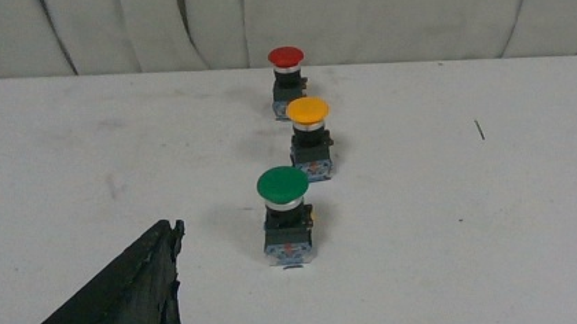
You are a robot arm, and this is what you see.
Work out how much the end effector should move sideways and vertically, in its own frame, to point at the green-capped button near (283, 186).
left 1.8 inches; down 7.3 inches

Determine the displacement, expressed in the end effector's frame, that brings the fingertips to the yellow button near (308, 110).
left 1.3 inches; down 7.2 inches; forward 13.4 inches

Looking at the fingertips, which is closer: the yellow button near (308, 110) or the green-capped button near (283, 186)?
green-capped button

